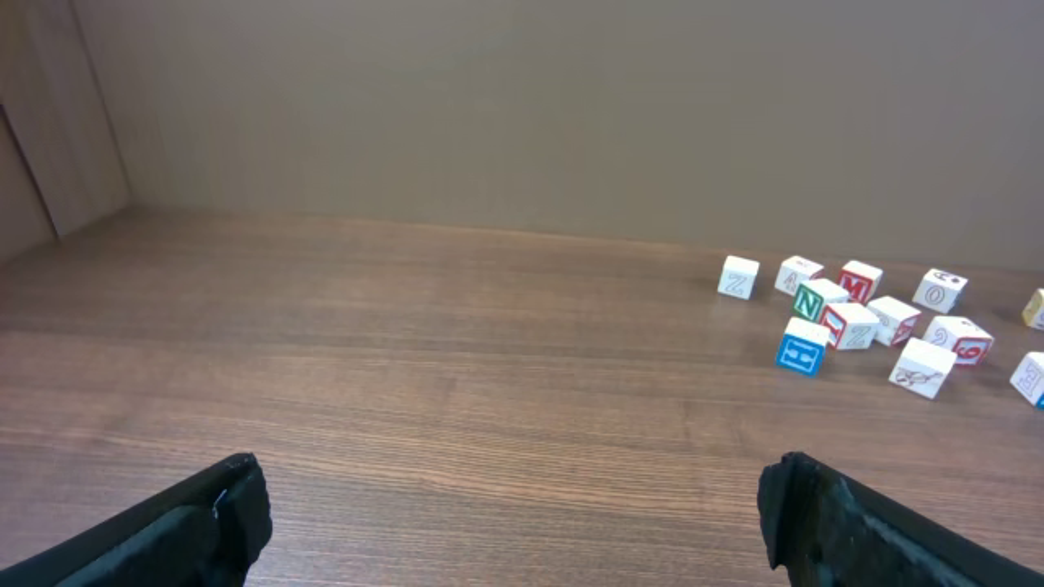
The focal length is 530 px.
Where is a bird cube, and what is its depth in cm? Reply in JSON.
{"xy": [919, 374], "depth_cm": 39.6}
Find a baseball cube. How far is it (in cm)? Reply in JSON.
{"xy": [898, 315], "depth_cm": 44.9}
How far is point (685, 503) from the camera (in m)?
0.30
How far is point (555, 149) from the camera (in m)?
0.59
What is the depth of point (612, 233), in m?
0.63
